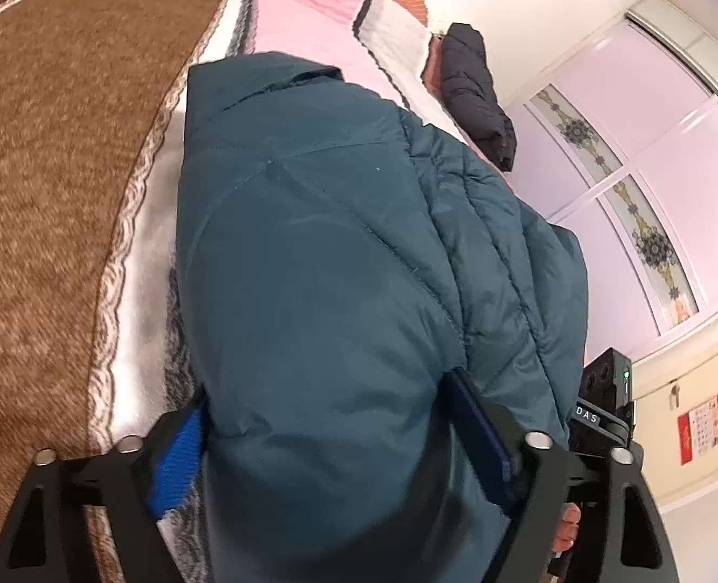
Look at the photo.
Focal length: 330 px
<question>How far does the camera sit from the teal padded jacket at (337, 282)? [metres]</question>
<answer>0.11</answer>
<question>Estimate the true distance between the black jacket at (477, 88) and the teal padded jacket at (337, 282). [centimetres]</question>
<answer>119</answer>
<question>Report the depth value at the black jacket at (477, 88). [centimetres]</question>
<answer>95</answer>
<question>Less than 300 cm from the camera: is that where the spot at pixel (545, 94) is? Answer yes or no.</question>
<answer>yes</answer>
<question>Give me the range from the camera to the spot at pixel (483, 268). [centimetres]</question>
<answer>13</answer>
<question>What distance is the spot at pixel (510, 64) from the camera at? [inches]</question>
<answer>58</answer>
